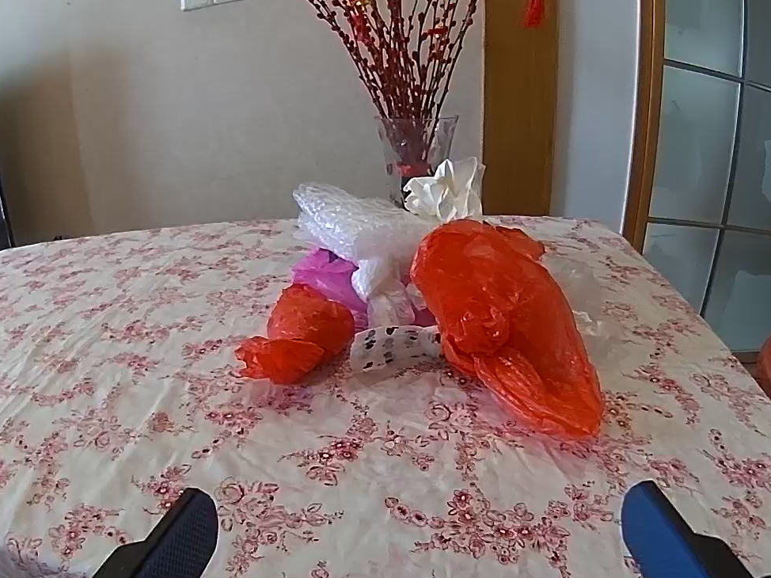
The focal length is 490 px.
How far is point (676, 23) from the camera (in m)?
1.059
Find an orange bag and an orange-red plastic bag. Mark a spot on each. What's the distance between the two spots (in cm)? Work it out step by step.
Orange bag: at (508, 330), depth ≈ 31.4 cm
Orange-red plastic bag: at (310, 330), depth ≈ 32.8 cm
Difference across the image ≈ 13.2 cm
Depth difference = 32.8 - 31.4 = 1.4 cm
Total distance = sqrt(difference across the image^2 + depth difference^2) = sqrt(13.2^2 + 1.4^2) = 13.3 cm
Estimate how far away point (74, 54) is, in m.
0.834
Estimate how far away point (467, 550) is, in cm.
22.3
